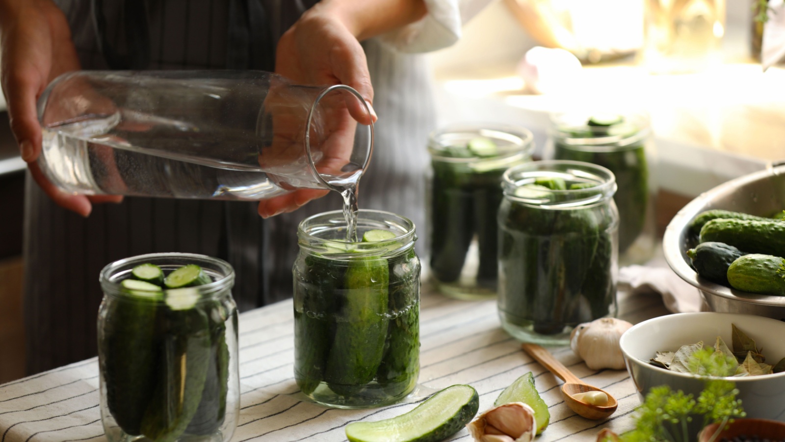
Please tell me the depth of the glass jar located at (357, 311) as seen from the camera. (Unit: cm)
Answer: Somewhere near 79.5 centimetres.
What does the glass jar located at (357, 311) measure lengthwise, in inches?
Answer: I'd guess 5.6 inches.
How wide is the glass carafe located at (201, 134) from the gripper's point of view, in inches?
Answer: About 3.9 inches.
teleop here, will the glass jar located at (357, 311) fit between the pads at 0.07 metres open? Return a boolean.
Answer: False
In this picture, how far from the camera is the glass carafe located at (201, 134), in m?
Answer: I'd estimate 0.855 metres.
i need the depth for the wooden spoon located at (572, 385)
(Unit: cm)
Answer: 82.6 centimetres or so.
